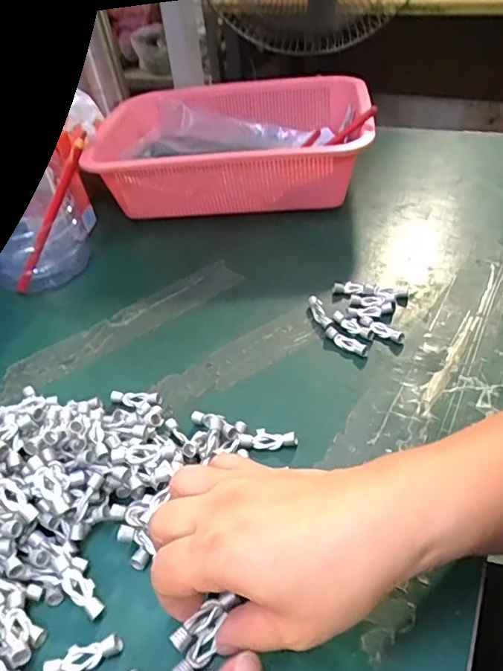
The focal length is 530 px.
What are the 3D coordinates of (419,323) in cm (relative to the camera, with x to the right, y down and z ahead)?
(13.5, -0.9, 42.5)

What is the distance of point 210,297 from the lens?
1.553 feet

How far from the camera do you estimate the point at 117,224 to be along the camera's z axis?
586 mm

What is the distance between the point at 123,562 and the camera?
11.81 inches

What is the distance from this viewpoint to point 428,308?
435 mm

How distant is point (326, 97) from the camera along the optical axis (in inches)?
24.54

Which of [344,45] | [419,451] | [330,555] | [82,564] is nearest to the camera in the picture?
[330,555]

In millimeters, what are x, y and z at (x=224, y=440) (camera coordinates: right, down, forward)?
(-18, 69, 348)

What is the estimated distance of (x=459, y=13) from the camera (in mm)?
1127

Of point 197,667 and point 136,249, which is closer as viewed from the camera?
point 197,667

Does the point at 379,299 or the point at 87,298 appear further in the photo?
the point at 87,298

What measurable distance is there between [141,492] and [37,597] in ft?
0.250

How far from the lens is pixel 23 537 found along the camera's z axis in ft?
1.007

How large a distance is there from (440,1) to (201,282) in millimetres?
1025

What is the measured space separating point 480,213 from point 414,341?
214 millimetres

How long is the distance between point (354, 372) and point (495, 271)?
0.177 meters

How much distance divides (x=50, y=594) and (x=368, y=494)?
0.185 metres

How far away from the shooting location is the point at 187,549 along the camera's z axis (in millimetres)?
227

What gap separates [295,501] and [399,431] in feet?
0.460

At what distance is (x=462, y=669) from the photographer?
9.68 inches

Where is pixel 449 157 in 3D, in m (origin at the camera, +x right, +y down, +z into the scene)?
(0.233, -0.210, 0.625)

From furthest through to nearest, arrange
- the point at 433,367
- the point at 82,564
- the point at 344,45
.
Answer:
the point at 344,45, the point at 433,367, the point at 82,564

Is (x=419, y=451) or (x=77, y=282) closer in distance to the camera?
(x=419, y=451)
